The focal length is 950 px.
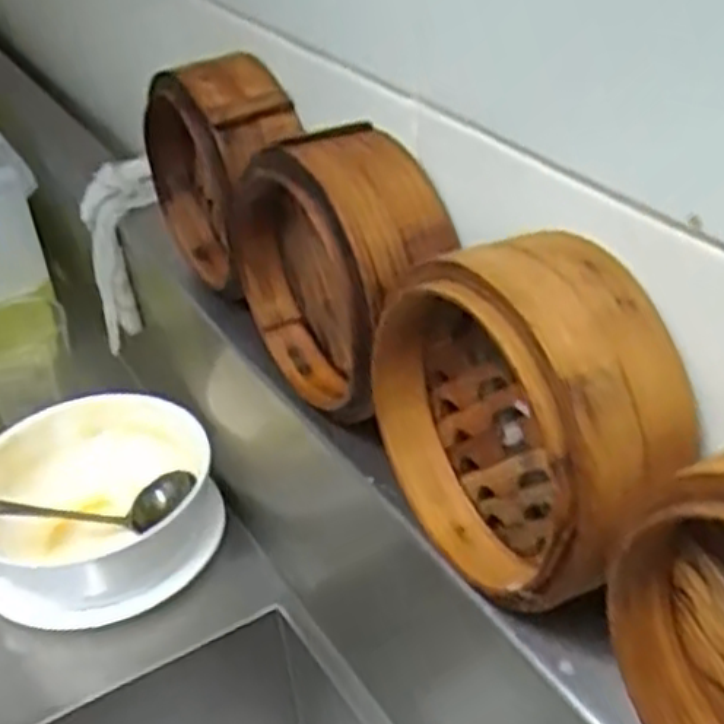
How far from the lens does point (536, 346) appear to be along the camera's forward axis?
328 millimetres

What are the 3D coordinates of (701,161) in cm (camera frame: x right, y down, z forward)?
(39.4, -23.3, 111.6)

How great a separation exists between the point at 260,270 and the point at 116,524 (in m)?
0.307

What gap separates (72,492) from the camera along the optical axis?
0.767 meters

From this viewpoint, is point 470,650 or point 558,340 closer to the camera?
point 558,340

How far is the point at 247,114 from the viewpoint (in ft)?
1.821

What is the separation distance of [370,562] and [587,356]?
433mm

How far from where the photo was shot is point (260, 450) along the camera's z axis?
2.561 ft

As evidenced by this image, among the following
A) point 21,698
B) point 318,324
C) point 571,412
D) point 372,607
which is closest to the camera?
point 571,412

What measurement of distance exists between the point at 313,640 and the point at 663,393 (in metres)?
0.408

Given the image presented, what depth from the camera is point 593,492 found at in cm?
33.0

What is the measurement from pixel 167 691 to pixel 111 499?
171mm

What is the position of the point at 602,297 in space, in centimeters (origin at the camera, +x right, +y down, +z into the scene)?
(8.7, -2.4, 34.6)

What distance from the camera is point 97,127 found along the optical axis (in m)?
1.455

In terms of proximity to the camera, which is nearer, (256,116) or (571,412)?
(571,412)

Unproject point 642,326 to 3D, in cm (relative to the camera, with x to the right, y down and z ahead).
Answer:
(10.2, -1.3, 34.6)

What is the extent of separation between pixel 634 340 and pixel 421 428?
0.403ft

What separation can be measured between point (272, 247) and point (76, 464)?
1.102 feet

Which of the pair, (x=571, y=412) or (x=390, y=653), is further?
(x=390, y=653)

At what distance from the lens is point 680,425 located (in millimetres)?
349

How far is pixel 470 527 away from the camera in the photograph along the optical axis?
42.7cm

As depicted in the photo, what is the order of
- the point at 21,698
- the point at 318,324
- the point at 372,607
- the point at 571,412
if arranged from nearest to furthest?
the point at 571,412 → the point at 318,324 → the point at 21,698 → the point at 372,607

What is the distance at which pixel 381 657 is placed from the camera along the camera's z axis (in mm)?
774
